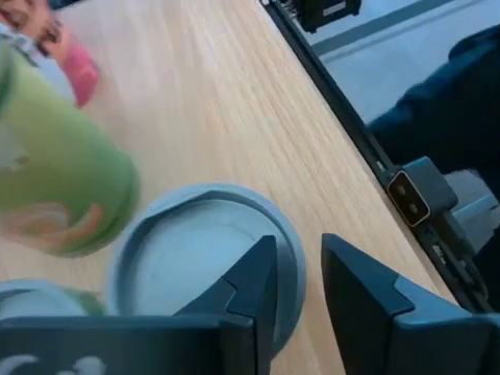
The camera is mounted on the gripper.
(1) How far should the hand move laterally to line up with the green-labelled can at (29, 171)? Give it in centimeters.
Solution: Taken left-right from the claw, the green-labelled can at (29, 171) is located 9.2 cm to the left.
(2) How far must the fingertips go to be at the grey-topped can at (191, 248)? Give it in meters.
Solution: Straight-line range from the fingertips to the grey-topped can at (191, 248): 0.038 m.
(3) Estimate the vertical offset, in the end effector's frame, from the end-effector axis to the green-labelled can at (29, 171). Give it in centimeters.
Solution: For the arm to point straight at the green-labelled can at (29, 171), its up/down shift in the gripper's frame is 2.2 cm up.
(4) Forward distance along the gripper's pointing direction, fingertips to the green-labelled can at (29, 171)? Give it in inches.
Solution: The forward offset of the green-labelled can at (29, 171) from the gripper's fingertips along the approach axis is 0.5 in.
